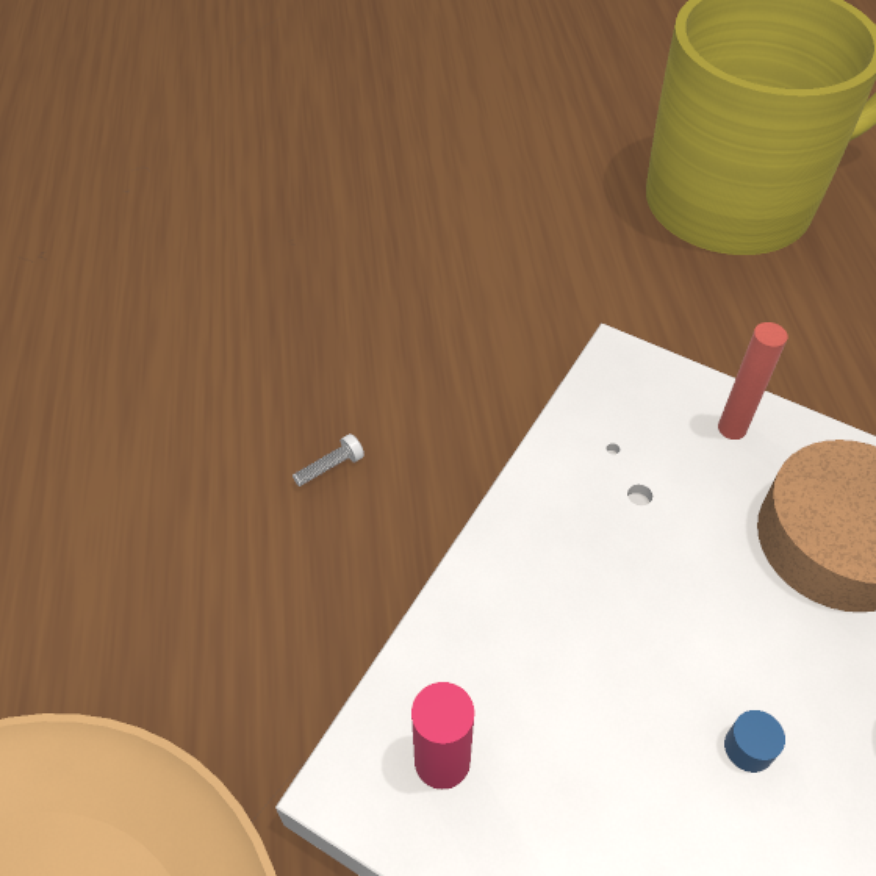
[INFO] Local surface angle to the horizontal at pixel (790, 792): 0°
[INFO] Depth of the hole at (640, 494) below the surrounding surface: 0.2 in
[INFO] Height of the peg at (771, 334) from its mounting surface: 1.8 in
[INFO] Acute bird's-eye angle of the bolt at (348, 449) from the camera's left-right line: 37°
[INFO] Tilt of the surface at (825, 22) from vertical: 0°
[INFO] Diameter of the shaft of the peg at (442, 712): 0.6 in
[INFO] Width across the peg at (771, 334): 0.4 in
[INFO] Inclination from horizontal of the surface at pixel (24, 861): 0°
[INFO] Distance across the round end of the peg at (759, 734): 0.5 in
